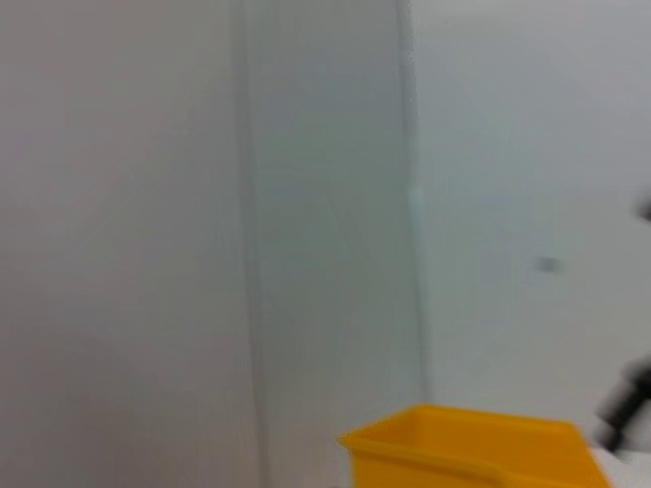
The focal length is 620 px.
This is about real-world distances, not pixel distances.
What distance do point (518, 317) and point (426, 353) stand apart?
162 millimetres

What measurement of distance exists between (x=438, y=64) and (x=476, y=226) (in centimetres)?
27.1

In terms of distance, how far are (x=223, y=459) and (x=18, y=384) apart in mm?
236

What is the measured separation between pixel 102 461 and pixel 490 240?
0.661 metres

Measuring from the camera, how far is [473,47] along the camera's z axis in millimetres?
982

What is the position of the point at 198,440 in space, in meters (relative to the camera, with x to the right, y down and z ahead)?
(-0.119, 0.193, 0.619)

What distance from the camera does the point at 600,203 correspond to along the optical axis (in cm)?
89.2

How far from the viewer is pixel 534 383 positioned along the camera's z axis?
0.948 metres

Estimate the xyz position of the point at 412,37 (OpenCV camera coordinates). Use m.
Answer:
(0.155, -0.349, 1.035)

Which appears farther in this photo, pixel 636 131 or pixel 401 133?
pixel 401 133

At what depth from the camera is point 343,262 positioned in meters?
0.845

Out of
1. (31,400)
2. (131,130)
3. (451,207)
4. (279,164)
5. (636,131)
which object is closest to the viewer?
(31,400)

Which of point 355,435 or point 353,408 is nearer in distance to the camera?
point 355,435

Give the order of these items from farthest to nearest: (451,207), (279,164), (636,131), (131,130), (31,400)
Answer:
1. (451,207)
2. (636,131)
3. (279,164)
4. (131,130)
5. (31,400)

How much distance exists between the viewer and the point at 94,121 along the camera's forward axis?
1.785 ft

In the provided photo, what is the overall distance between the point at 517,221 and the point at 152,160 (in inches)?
23.13

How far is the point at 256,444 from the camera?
0.682 m

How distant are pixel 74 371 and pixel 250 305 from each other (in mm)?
216

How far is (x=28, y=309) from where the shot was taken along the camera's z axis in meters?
0.492

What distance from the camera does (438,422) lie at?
712mm

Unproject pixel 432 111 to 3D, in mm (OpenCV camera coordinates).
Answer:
(187, -223, 1021)

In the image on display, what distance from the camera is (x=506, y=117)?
3.140ft

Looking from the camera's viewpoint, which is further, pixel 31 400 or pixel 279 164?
pixel 279 164
